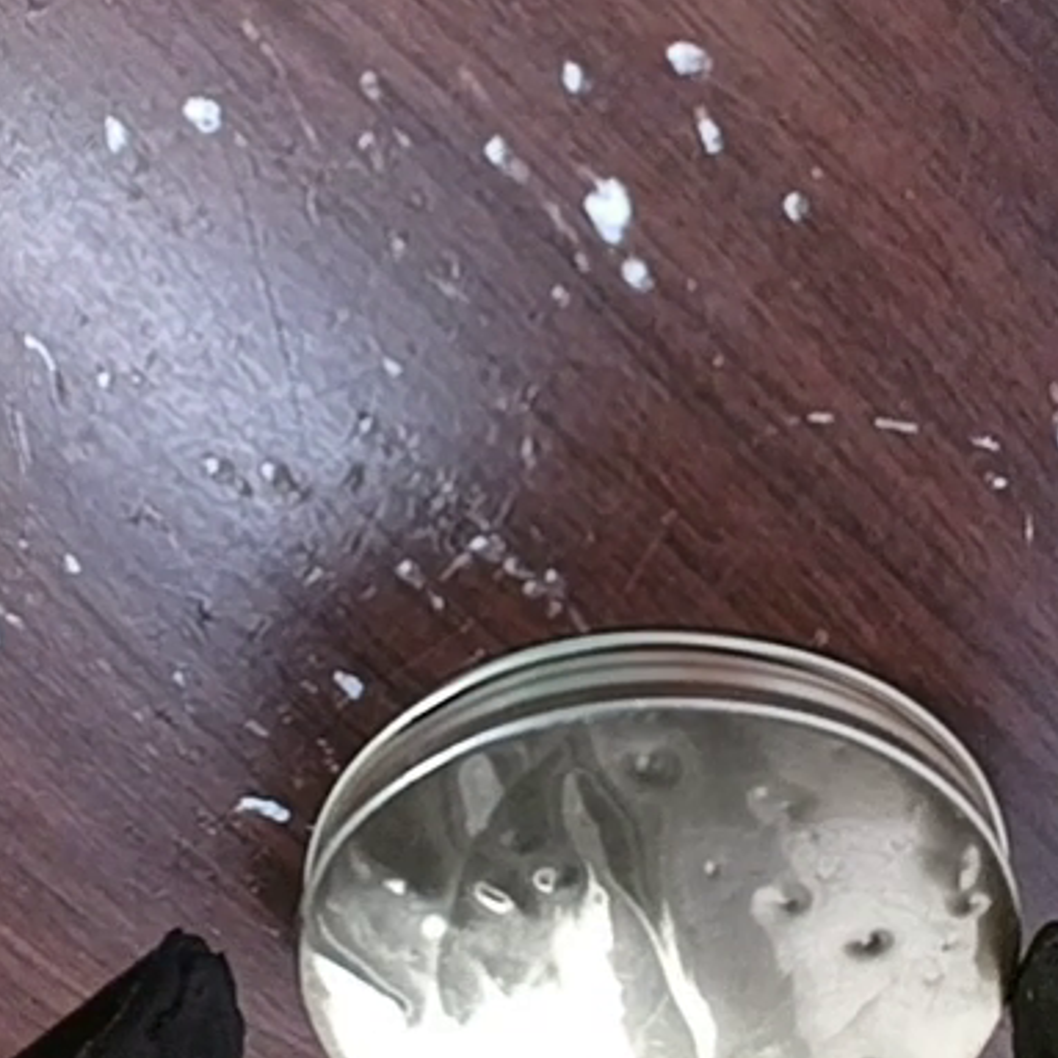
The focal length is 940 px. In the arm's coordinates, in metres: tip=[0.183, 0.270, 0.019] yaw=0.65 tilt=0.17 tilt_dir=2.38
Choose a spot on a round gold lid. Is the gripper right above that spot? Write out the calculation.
Round gold lid: at (661, 896)
Spot straight below the gripper: (620, 998)
Gap right in the image ~ 0.004 m
Gap up in the image ~ 0.015 m
Image right, in the arm's axes = (cos(yaw), sin(yaw)) = (cos(0.65), sin(0.65)) = (0.796, 0.605)
Image up, in the arm's axes = (-sin(yaw), cos(yaw)) = (-0.605, 0.796)
Move = gap right * image right + gap up * image up = 0.004 * (0.796, 0.605) + 0.015 * (-0.605, 0.796) = (-0.006, 0.014) m
New position = tip + move = (0.183, 0.270) + (-0.006, 0.014) = (0.177, 0.284) m
Distance to move = sqrt((-0.006)**2 + 0.014**2) = 0.015 m
Lined up (within 0.02 m)? 0.015 < 0.02, so yes
